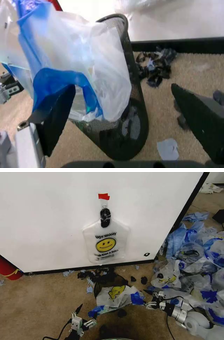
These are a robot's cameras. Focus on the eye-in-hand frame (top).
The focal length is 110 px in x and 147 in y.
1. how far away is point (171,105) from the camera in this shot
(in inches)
The camera is 15 inches from point (171,105).
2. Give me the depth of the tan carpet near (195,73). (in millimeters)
The depth is 410 millimeters.
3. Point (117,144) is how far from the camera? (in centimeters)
Looks like 32 centimeters.
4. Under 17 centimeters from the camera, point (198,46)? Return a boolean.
false
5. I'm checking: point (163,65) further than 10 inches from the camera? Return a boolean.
true
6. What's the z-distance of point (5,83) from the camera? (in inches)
The depth is 12 inches.
